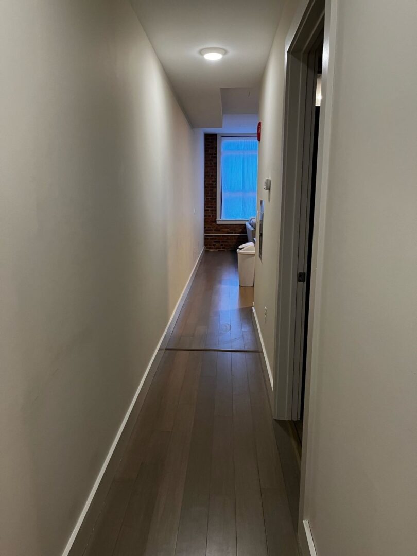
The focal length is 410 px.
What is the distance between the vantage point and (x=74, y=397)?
62.3 inches

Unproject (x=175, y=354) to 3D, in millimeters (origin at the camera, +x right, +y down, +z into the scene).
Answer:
(-295, 680, 3682)

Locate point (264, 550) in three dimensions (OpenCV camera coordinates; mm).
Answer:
(223, 1087, 1654)

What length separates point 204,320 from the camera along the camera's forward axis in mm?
4598

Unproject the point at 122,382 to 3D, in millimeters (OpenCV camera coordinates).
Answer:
(-480, 586, 2316)

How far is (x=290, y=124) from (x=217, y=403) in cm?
183

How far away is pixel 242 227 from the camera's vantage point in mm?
10031

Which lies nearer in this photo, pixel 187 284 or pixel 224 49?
pixel 224 49

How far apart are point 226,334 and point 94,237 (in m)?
2.57

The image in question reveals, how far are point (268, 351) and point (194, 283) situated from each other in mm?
3353

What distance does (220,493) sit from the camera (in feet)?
6.47

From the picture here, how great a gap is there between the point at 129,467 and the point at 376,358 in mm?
1671

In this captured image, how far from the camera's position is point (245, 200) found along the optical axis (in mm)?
10016

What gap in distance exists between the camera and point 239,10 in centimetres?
251

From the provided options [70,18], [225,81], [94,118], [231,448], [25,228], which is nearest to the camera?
[25,228]

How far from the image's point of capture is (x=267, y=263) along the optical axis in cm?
327

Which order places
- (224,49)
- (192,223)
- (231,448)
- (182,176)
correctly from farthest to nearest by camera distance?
(192,223), (182,176), (224,49), (231,448)

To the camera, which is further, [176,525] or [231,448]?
[231,448]

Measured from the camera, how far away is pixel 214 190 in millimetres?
9922

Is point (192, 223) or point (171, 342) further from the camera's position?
point (192, 223)

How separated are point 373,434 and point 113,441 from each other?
1560mm

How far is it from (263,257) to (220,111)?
2.56 m

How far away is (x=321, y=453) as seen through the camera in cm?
141
